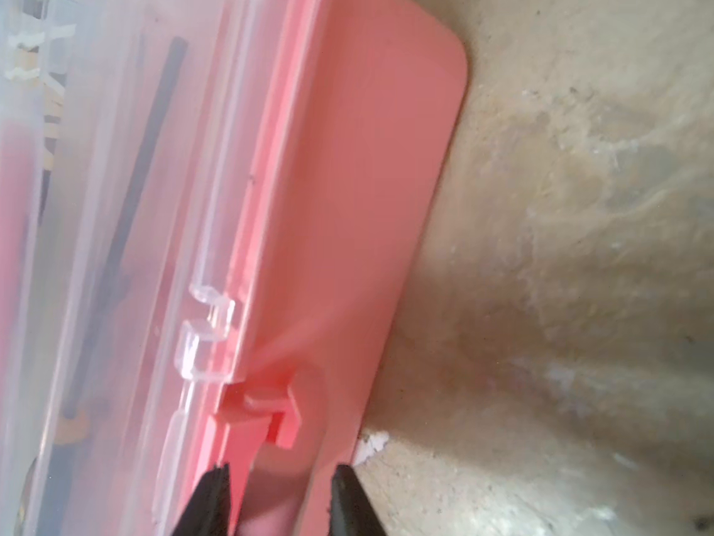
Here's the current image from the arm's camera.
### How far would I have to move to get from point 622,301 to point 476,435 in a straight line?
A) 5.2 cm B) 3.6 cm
A

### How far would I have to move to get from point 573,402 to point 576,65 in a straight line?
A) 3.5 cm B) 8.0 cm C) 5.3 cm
B

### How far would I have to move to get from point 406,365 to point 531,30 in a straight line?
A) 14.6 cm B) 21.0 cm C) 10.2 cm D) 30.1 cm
C

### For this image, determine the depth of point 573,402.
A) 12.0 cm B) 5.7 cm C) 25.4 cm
A

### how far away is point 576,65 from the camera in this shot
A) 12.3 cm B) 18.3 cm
A

